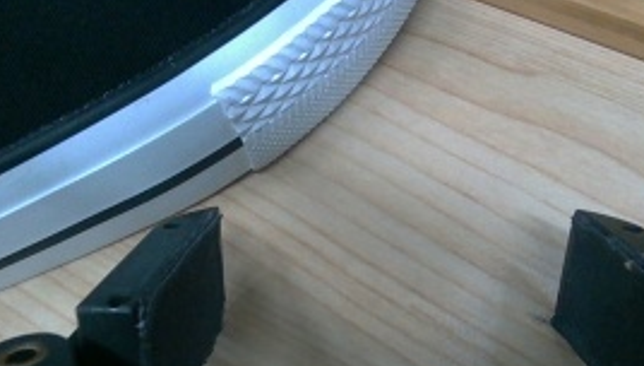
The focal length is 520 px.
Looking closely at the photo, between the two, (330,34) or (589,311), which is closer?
(589,311)

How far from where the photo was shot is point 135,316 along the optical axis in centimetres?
6.2

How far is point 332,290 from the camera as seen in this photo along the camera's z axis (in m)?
0.109

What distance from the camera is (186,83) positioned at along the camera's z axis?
94 millimetres

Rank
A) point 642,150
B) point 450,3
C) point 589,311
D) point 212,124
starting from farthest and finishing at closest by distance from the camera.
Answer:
point 450,3 → point 642,150 → point 212,124 → point 589,311

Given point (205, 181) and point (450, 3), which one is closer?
point (205, 181)

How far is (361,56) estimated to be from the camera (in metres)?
0.122

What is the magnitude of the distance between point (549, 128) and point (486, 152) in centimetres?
1.8

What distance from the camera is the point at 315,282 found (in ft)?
0.361

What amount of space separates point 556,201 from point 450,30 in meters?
0.058

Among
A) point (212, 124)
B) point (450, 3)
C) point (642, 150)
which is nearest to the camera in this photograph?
point (212, 124)

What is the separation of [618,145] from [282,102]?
0.273 feet

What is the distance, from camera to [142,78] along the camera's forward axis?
0.092 m

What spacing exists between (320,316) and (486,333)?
1.34 inches

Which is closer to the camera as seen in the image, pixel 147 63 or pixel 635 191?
pixel 147 63

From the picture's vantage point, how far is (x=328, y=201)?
121 mm

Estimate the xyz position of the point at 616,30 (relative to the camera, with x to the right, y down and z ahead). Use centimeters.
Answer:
(7.8, -4.0, 13.8)

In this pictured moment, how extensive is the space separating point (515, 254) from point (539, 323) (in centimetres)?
1.6

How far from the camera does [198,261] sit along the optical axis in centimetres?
8.0

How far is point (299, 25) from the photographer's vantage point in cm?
10.3

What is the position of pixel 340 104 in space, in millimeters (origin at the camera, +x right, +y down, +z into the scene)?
(5, -20, 136)

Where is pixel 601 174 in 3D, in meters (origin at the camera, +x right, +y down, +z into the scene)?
(0.067, -0.002, 0.122)

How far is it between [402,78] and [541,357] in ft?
0.254
